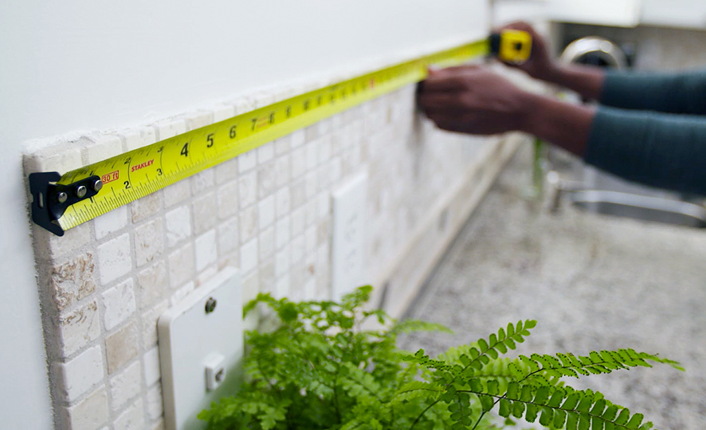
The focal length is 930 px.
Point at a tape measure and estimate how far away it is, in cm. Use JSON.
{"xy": [213, 146], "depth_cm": 56.0}
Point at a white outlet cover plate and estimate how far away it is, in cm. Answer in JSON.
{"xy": [198, 347], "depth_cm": 58.0}
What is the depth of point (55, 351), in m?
0.477
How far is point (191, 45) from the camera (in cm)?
53.6
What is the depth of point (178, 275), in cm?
55.7
